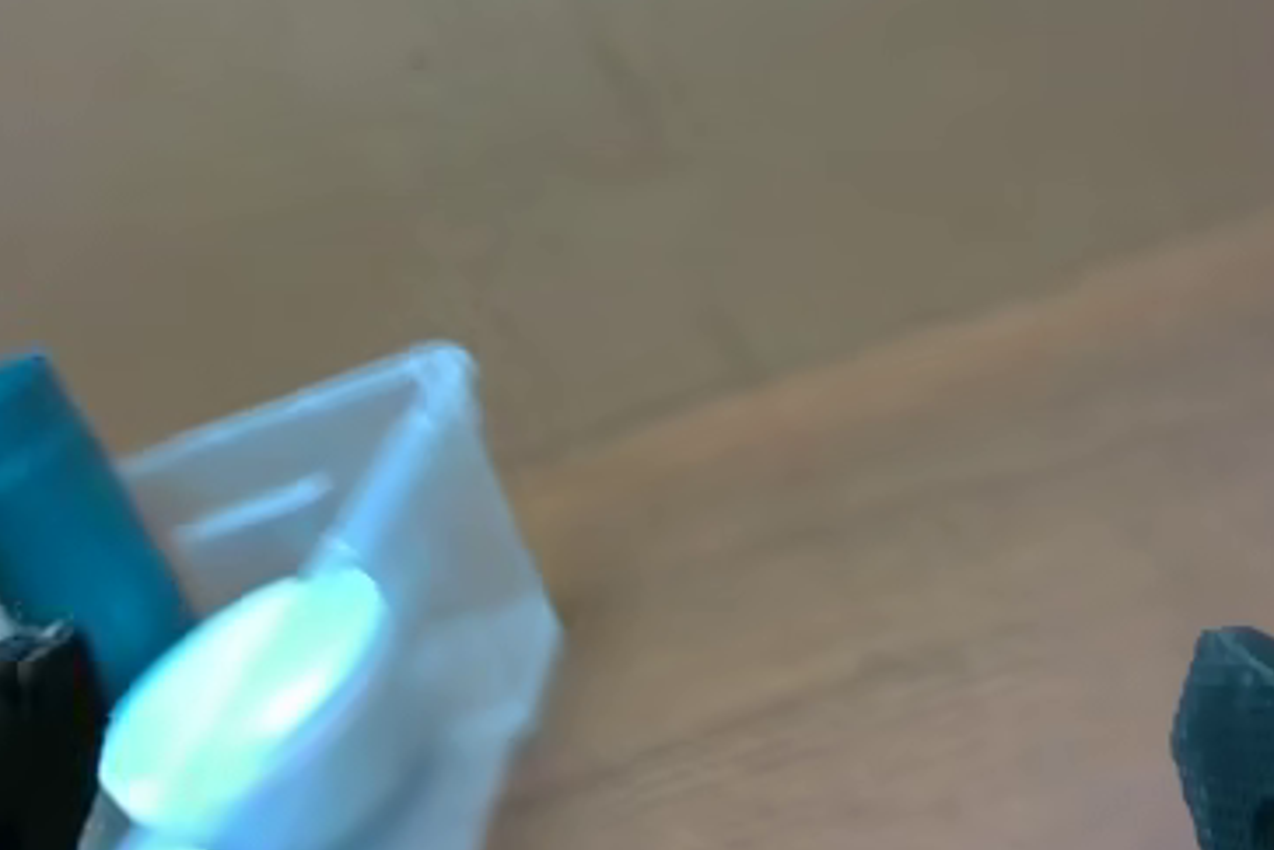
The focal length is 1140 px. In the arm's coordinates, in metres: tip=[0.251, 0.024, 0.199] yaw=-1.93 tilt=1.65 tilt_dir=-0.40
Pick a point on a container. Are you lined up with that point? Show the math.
Container: at (432, 533)
Where the gripper would land if lowered straight down: below the picture
Error right in the picture ≈ -0.131 m
Error up in the picture ≈ 0.281 m
Picture right, in the arm's axes = (cos(yaw), sin(yaw)) = (cos(-1.93), sin(-1.93)) = (-0.352, -0.936)
Picture up, in the arm's axes = (-sin(yaw), cos(yaw)) = (0.936, -0.352)
Move = error right * picture right + error up * picture up = -0.131 * (-0.352, -0.936) + 0.281 * (0.936, -0.352) = (0.309, 0.024) m
Target = tip + move = (0.251, 0.024) + (0.309, 0.024) = (0.560, 0.048) m
Length of the move = sqrt(0.309^2 + 0.024^2) = 0.310 m
Lined up (within 0.02 m)? 0.310 >= 0.02, so no
